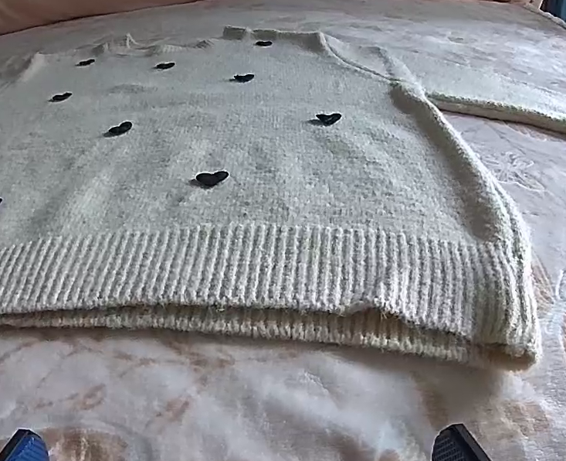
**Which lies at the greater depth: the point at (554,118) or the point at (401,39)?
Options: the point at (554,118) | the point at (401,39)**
the point at (401,39)

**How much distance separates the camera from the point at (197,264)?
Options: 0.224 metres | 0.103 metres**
0.224 metres

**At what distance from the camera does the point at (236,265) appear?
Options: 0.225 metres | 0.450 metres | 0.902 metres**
0.225 metres

